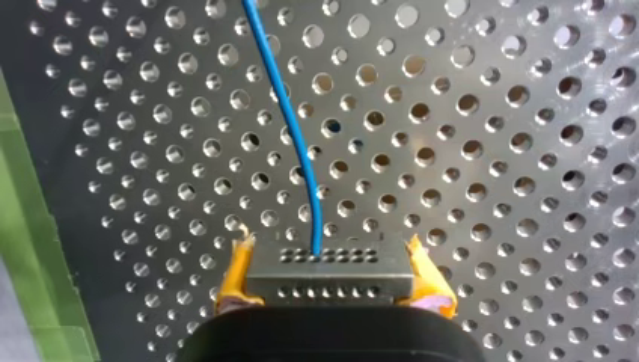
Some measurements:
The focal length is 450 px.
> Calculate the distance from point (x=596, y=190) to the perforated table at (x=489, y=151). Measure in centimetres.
4.9 centimetres
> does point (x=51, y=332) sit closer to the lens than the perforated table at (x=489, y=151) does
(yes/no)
no
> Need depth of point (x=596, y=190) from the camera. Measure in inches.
7.8 inches
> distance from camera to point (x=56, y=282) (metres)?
0.266 metres
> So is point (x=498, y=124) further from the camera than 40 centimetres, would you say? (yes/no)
no
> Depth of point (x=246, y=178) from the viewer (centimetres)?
22.4 centimetres
